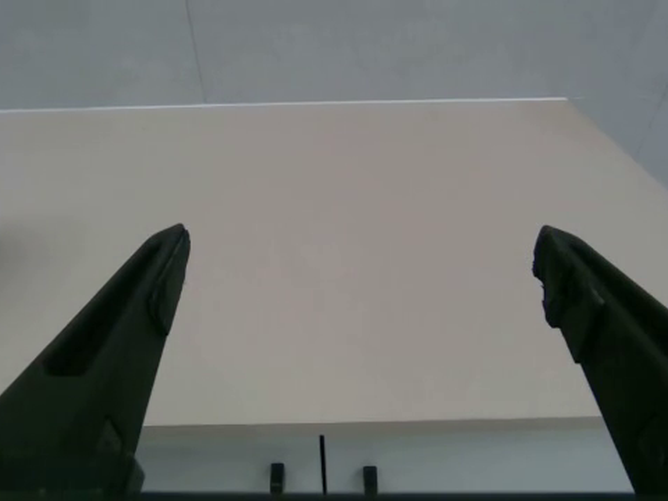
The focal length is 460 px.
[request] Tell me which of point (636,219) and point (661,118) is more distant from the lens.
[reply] It would be point (661,118).
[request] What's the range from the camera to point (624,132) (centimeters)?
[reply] Roughly 84.3 centimeters.
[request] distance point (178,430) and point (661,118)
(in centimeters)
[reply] I'd say 95.0 centimeters.
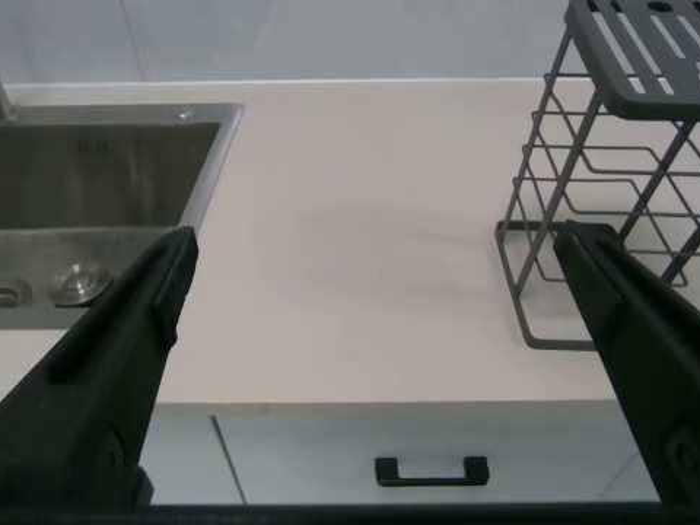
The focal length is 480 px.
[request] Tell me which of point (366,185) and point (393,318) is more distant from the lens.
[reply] It would be point (366,185).
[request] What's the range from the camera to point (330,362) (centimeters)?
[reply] Roughly 35.0 centimeters.
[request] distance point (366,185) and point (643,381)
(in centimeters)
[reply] I'd say 44.0 centimeters.
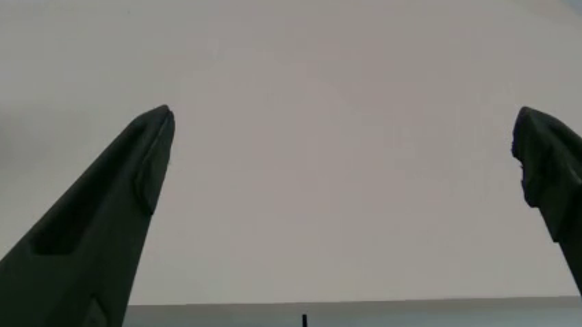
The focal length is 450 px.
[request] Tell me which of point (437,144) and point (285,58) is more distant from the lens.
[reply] It would be point (285,58).
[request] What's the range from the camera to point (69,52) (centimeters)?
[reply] Roughly 53.8 centimeters.
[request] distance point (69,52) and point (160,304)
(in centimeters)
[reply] I'd say 35.9 centimeters.
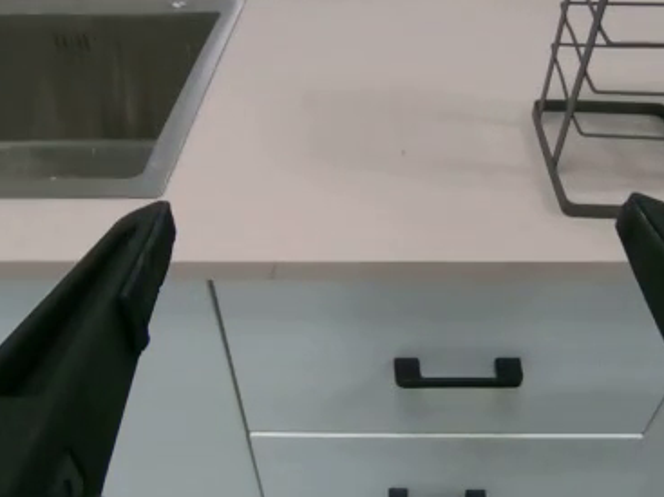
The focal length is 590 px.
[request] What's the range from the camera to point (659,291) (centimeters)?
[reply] Roughly 11.1 centimeters.
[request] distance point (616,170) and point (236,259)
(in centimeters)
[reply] I'd say 28.1 centimeters.
